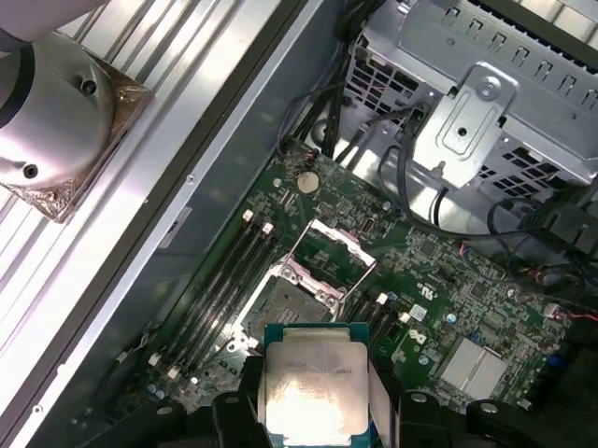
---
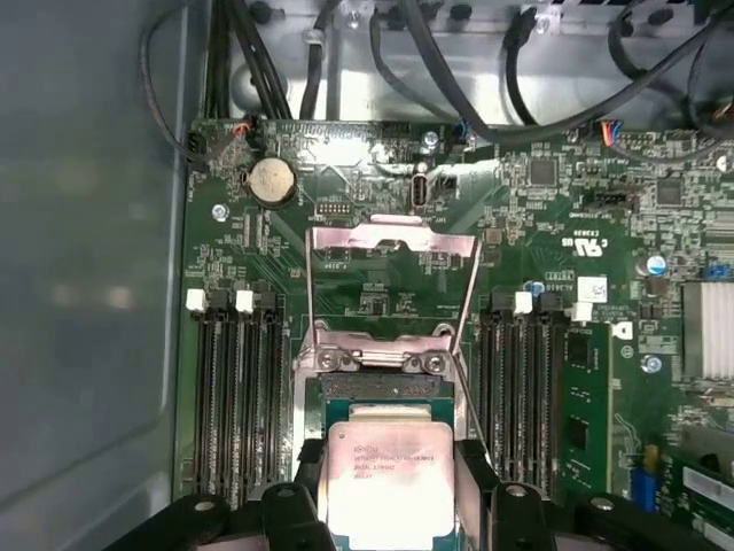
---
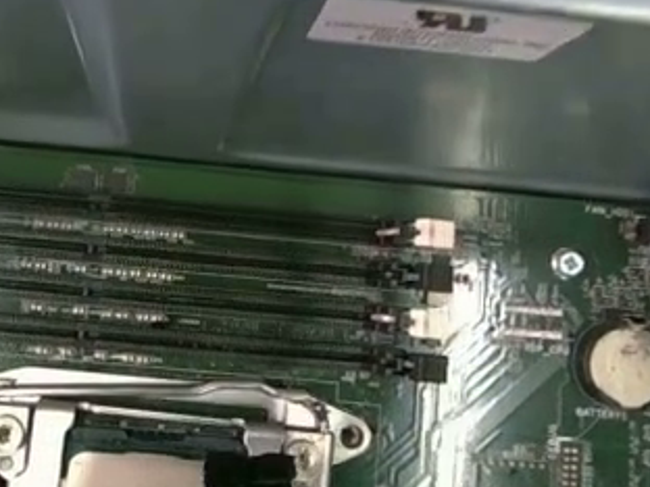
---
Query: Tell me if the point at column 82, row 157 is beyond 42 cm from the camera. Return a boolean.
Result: False
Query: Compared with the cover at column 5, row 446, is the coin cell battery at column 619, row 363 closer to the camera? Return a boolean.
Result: False
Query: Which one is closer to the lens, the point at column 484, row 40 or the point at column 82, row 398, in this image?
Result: The nearer one is the point at column 484, row 40.
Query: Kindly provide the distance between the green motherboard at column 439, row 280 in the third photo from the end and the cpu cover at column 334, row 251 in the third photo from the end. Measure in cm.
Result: The distance is about 9.7 cm.
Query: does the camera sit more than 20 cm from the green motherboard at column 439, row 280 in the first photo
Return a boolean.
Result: True
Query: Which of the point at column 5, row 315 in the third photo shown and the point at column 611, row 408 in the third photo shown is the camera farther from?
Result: It would be the point at column 611, row 408 in the third photo shown.
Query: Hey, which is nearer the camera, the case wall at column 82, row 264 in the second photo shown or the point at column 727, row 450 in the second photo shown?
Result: Closer: the case wall at column 82, row 264 in the second photo shown
